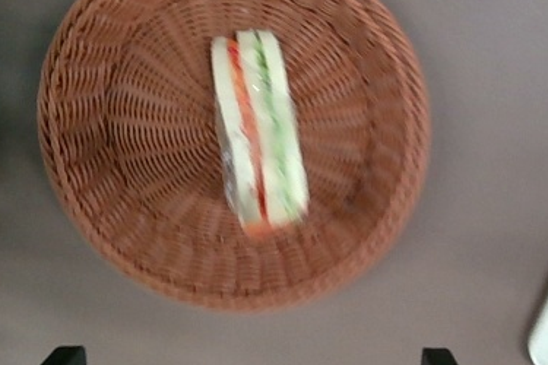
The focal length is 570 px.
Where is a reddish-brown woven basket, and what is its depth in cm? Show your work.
Location: (126, 108)
Opposite edges: (40, 119), (427, 119)
Size in the image = 427 - 40 = 387 px
Actual size ~ 29.2 cm
Depth = focal length * actual size / size in the image = 570 * 29.2 / 387 = 43.0 cm
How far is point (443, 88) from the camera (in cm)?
46.3
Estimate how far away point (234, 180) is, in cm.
38.8
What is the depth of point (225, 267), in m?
0.49
